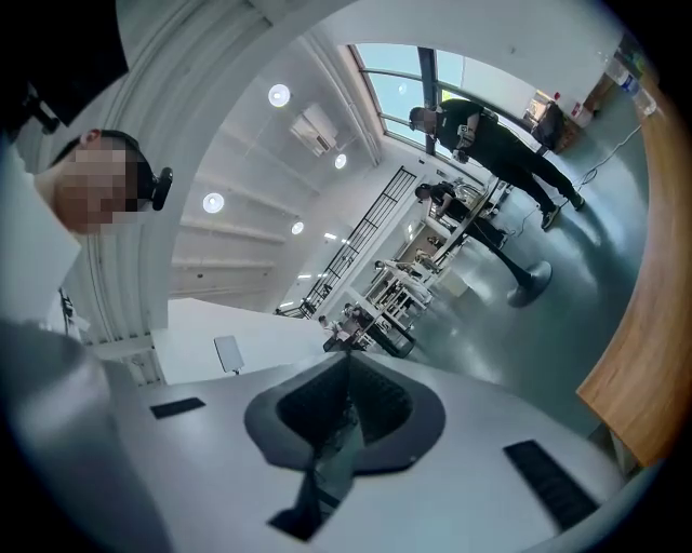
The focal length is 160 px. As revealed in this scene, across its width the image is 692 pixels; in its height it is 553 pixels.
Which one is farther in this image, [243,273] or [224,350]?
[243,273]

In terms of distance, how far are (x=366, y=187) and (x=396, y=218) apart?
184.4 cm

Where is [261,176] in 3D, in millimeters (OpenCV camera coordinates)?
(-2673, -3067, 4284)

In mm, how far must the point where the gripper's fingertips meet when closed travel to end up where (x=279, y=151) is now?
5739

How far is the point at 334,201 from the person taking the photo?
6.498 m

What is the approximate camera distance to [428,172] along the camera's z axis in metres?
4.553

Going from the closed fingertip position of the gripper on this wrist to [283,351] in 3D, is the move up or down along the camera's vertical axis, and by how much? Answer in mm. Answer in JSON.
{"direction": "down", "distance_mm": 1524}

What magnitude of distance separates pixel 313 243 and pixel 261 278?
296.7 cm

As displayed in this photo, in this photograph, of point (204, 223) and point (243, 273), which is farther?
point (243, 273)

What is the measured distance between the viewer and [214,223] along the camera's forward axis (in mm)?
4297

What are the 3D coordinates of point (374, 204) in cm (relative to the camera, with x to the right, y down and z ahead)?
(106.0, -274.1, 600.1)

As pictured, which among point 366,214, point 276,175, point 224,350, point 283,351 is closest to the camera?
point 224,350

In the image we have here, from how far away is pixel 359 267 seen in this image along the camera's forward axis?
6.316 m

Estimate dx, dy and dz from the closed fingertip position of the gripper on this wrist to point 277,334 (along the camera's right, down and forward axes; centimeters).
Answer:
(-155.5, 127.0, 326.7)

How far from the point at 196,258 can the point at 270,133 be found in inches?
183.69

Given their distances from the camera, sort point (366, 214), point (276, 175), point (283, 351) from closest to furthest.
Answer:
1. point (283, 351)
2. point (276, 175)
3. point (366, 214)

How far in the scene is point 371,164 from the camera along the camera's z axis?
5948 mm

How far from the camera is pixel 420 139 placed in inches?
147.33

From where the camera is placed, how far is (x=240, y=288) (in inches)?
259.27

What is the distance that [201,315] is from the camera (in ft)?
8.007

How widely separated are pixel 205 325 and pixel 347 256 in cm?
552.6

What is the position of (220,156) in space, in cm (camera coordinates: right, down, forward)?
(-329.9, -309.7, 303.3)

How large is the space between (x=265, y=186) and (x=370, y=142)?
3.867 meters

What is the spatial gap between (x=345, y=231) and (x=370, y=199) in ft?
5.425

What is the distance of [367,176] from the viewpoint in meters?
6.017

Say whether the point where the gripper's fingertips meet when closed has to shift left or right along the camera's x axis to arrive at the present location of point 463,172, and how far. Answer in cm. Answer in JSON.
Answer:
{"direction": "right", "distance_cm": 331.4}
